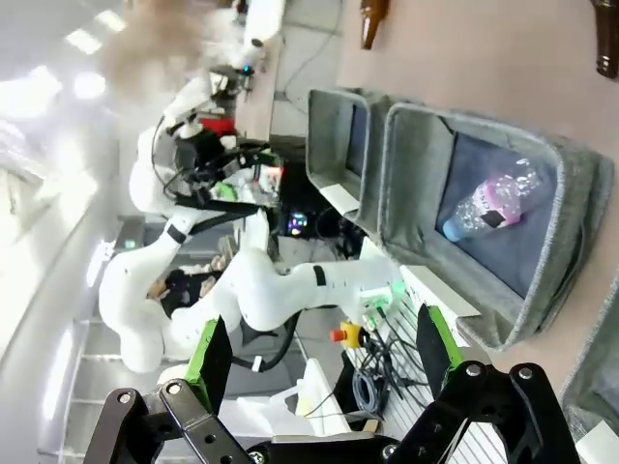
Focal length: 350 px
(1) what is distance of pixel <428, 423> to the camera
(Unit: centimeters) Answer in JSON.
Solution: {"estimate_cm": 7.8}
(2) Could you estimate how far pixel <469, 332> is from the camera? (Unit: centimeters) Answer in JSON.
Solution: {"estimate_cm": 36.0}
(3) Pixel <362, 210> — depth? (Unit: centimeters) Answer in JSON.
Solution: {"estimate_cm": 60.9}
